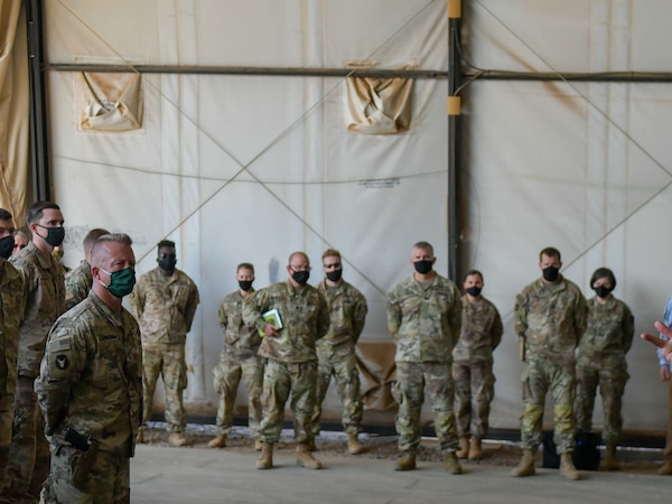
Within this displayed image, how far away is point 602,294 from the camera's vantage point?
10.5 meters

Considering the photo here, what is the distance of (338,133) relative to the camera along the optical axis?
11407 millimetres

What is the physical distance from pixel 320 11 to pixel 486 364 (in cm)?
343

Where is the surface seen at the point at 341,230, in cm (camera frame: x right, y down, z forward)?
(4, -20, 1148)

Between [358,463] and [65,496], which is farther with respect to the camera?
[358,463]

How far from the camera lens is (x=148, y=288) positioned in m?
11.3

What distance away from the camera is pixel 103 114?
11.7m

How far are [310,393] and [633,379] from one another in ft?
9.35

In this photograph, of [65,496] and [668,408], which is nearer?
[65,496]

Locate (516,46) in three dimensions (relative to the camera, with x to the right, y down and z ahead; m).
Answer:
(1.56, -1.78, 11.06)

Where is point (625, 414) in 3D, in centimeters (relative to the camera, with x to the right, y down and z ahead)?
(253, 142, 1112)

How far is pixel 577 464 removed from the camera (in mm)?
10505

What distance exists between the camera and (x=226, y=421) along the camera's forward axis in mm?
11309

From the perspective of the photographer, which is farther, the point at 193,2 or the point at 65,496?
the point at 193,2

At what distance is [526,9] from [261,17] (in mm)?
2340

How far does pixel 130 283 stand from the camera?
511cm

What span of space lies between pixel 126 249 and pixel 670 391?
6.61m

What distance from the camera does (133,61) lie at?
1168cm

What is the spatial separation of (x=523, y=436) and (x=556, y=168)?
96.4 inches

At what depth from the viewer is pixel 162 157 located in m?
11.7

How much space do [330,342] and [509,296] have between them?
1624 mm
